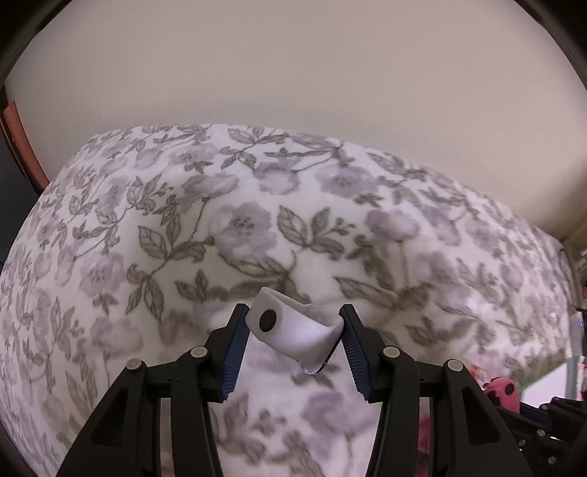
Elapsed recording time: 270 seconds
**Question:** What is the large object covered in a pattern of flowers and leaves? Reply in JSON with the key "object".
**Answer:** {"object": "floral fabric"}

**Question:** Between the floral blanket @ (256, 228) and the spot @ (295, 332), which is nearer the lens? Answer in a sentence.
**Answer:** I'd say the spot @ (295, 332).

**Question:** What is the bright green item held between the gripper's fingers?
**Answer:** The item between the gripper's fingers is white, not bright green.

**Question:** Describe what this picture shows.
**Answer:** A black two-fingered gripper holds a small white object with a dark round spot above a pale fabric printed with greyish-purple flowers and leaves, with some red and white items at the lower right.

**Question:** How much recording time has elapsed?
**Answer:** The elapsed recording time is 270 seconds.

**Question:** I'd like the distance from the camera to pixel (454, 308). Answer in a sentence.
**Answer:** The depth is 7.0 inches.

